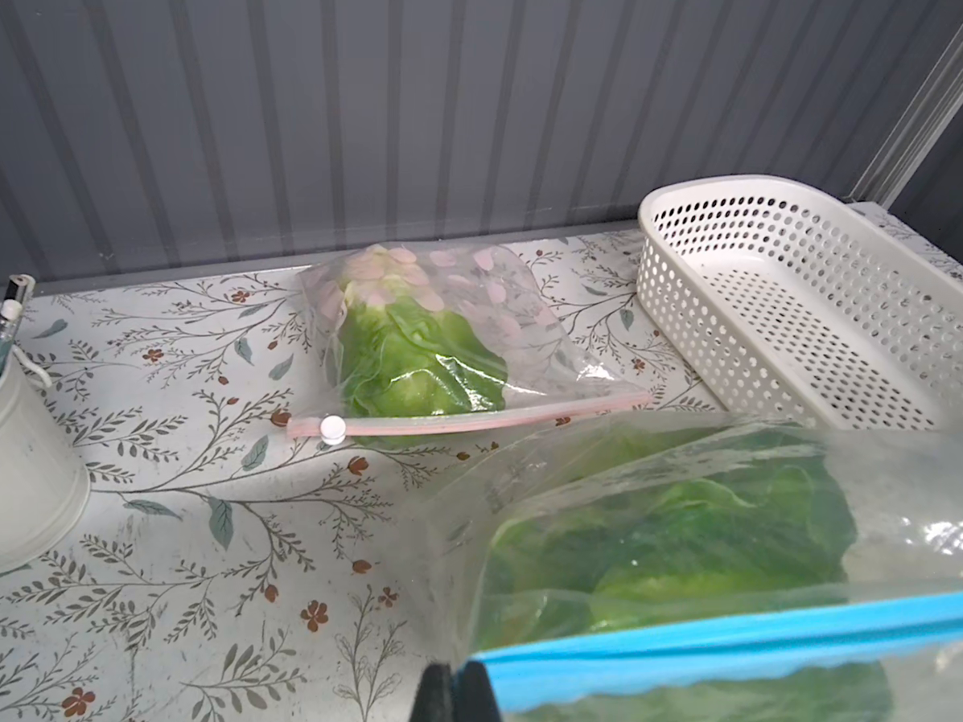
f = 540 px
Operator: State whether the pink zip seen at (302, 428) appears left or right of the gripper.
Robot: left
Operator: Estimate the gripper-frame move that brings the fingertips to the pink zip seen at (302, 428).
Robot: left: 9.4 cm, down: 9.1 cm and forward: 23.6 cm
